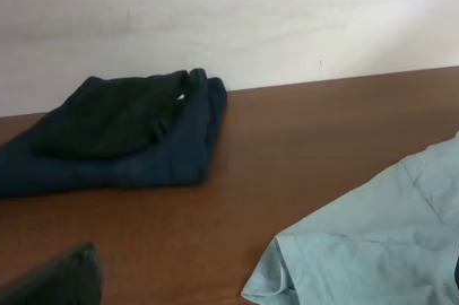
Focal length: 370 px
How long is a straight line from the fingertips to the navy garment seen at [10, 173]? No need to be exact. Write numbers in words.
forty-two centimetres

Determine the displacement, expressed in the gripper frame, that brings the fingertips to the teal fabric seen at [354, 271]. No need to be exact. Write numbers in words.
six centimetres to the right, sixteen centimetres down, fourteen centimetres forward

